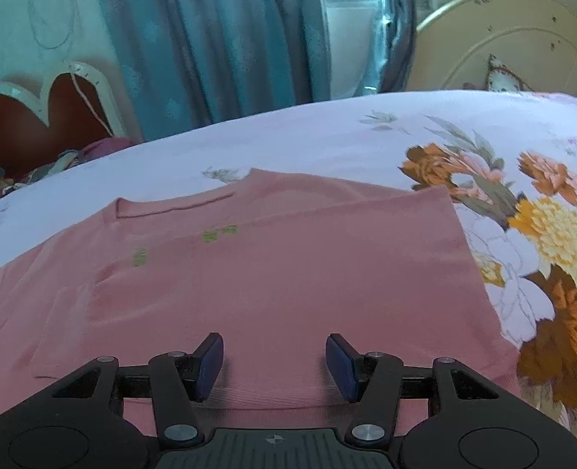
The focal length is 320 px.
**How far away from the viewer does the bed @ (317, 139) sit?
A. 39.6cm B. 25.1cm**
A. 39.6cm

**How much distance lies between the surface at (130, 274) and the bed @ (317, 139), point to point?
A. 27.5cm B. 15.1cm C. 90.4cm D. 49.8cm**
A. 27.5cm

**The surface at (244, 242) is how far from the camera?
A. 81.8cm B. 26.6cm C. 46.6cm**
B. 26.6cm

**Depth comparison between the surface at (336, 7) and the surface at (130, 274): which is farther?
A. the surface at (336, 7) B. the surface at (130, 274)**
A. the surface at (336, 7)

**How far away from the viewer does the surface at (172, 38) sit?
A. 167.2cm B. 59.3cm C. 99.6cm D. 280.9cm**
C. 99.6cm

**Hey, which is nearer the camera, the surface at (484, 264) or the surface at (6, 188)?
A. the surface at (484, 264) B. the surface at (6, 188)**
A. the surface at (484, 264)

